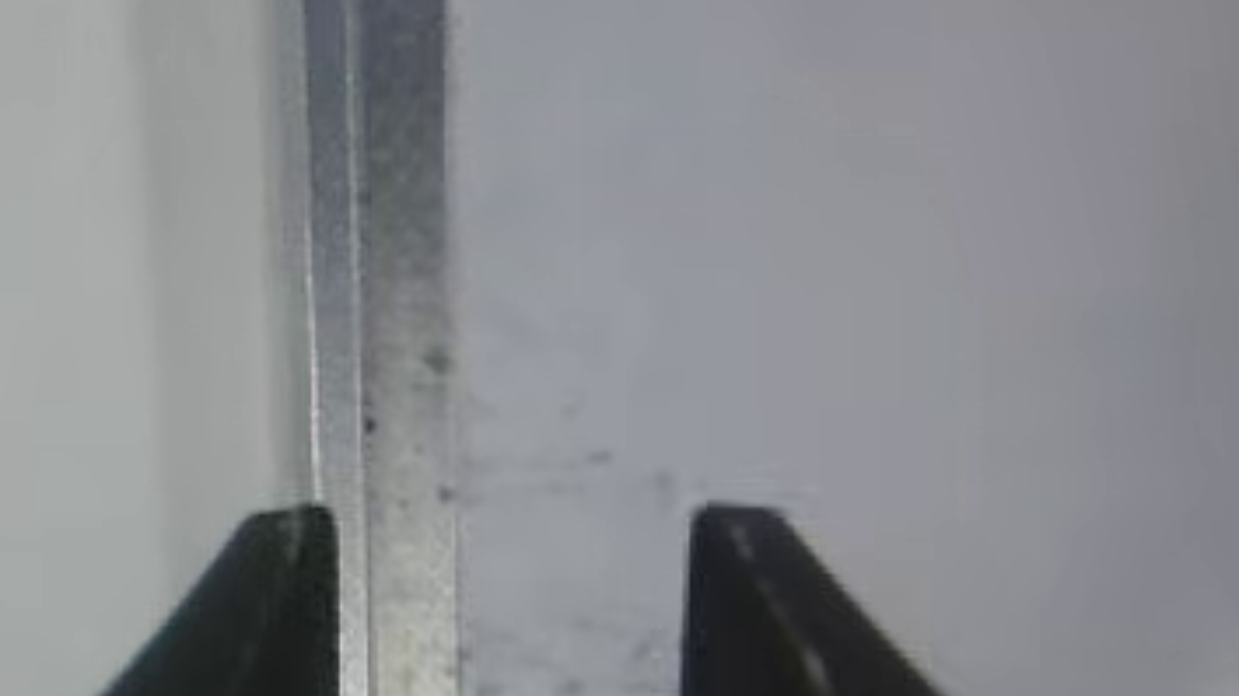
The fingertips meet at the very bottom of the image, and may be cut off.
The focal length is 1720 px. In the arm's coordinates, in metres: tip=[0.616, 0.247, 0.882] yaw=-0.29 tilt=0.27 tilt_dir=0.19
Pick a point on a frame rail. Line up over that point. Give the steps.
Frame rail: at (369, 99)
Spot straight below the gripper: (343, 327)
Offset right in the image ~ 0.004 m
Offset up in the image ~ 0.026 m
Image right, in the arm's axes = (cos(yaw), sin(yaw)) = (cos(-0.29), sin(-0.29)) = (0.958, -0.286)
Image up, in the arm's axes = (-sin(yaw), cos(yaw)) = (0.286, 0.958)
Move = offset right * image right + offset up * image up = 0.004 * (0.958, -0.286) + 0.026 * (0.286, 0.958) = (0.011, 0.024) m
Target = tip + move = (0.616, 0.247) + (0.011, 0.024) = (0.627, 0.271) m
Distance to move = sqrt(0.011**2 + 0.024**2) = 0.026 m
Lined up before moving (within 0.02 m)? 0.026 >= 0.02, so no
